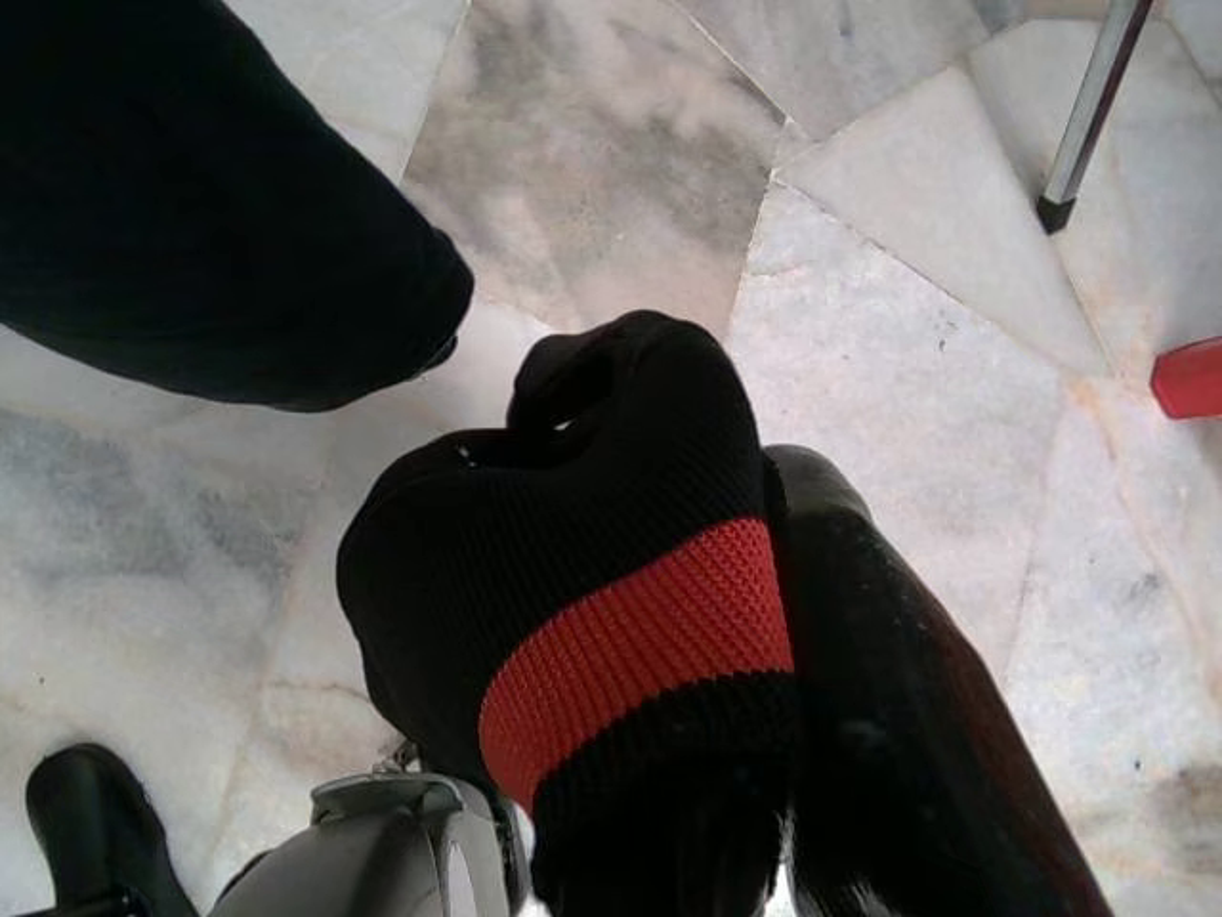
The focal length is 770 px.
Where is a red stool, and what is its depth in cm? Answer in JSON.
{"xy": [1186, 381], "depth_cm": 67.5}
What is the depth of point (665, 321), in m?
0.089
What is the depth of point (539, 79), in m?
0.648
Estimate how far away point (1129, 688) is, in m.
0.673
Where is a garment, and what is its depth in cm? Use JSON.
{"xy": [562, 600], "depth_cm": 6.1}
